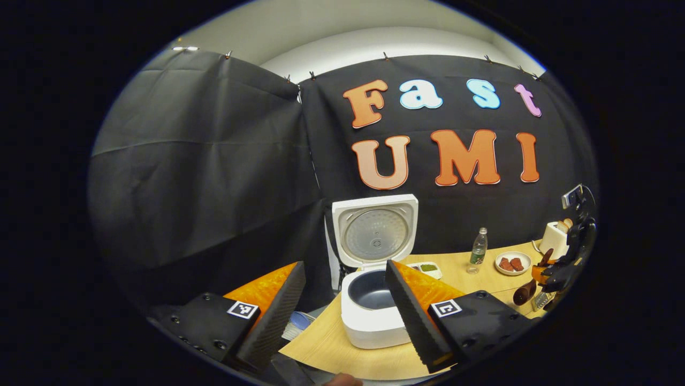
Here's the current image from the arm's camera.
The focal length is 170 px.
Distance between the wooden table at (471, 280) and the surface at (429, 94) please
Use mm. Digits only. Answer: 999
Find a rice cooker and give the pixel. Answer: (374, 300)
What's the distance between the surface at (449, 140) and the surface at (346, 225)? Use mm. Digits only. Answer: 681
